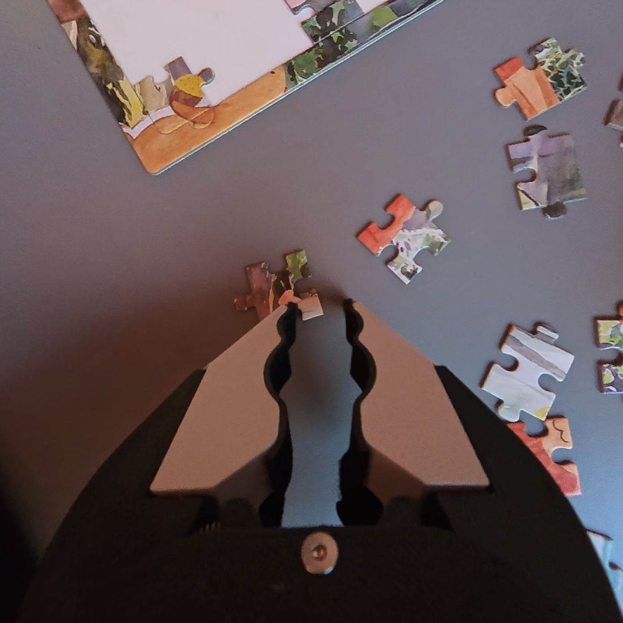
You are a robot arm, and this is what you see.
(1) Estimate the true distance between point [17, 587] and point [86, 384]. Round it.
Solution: I get 9 centimetres.
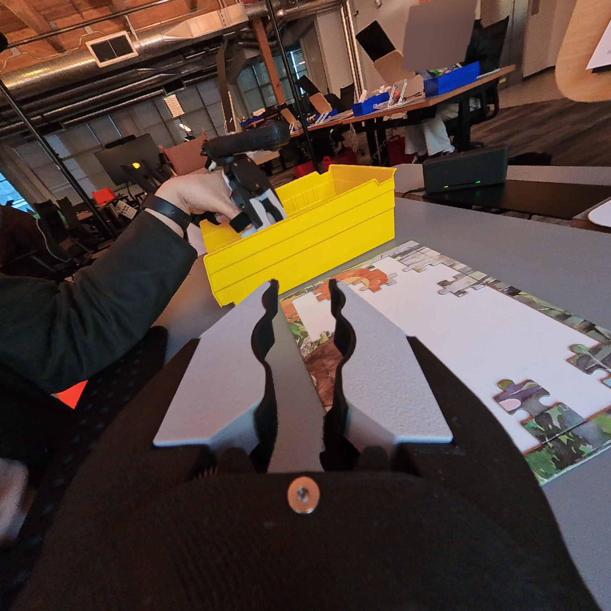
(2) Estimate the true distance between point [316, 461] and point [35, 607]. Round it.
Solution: I get 18 centimetres.
